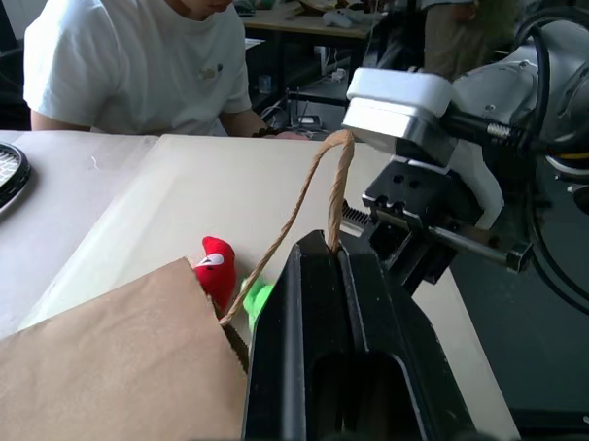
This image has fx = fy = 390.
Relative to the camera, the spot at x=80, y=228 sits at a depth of 41.4 cm.
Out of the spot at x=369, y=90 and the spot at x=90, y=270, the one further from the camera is the spot at x=90, y=270.
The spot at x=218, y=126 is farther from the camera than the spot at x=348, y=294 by 83.1 cm.
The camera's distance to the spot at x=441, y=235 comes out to 18.7 cm.
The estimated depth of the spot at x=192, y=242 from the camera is 40.2 cm.
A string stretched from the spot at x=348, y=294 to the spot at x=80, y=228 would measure 42.1 cm.
